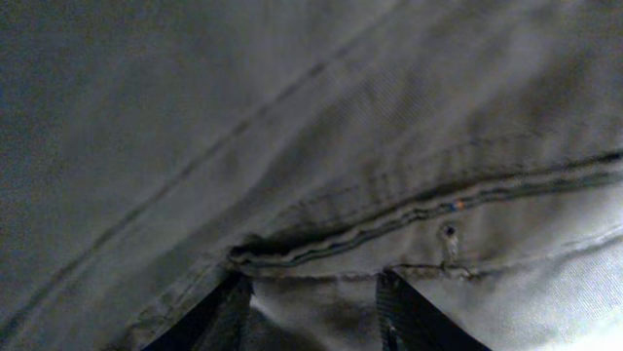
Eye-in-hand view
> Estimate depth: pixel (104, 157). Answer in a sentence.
Pixel (104, 157) is at a depth of 10.9 cm.
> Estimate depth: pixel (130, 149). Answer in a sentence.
Pixel (130, 149) is at a depth of 11.0 cm.
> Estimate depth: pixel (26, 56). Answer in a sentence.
Pixel (26, 56) is at a depth of 9.1 cm.
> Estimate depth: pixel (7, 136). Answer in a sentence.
Pixel (7, 136) is at a depth of 9.8 cm.
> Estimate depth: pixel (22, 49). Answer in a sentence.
Pixel (22, 49) is at a depth of 9.0 cm.
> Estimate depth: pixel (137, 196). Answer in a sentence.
Pixel (137, 196) is at a depth of 11.2 cm.
